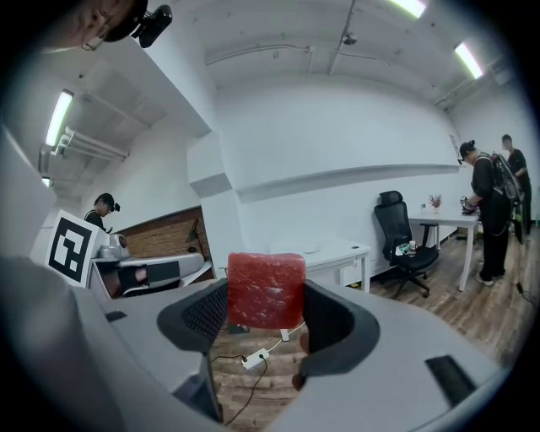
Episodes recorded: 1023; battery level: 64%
Depth of point (166, 210) from the viewer? Answer in metres. Return JSON.
=> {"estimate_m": 1.38}
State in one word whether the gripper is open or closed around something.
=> Closed
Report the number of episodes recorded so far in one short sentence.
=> So far, 1023 episodes have been recorded.
Pick the farther one: the meat seen at (266, 289) or point (371, 257). Return JSON.
=> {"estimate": "point (371, 257)"}
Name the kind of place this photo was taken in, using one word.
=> Office
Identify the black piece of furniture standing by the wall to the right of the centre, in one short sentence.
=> It is a black office chair.
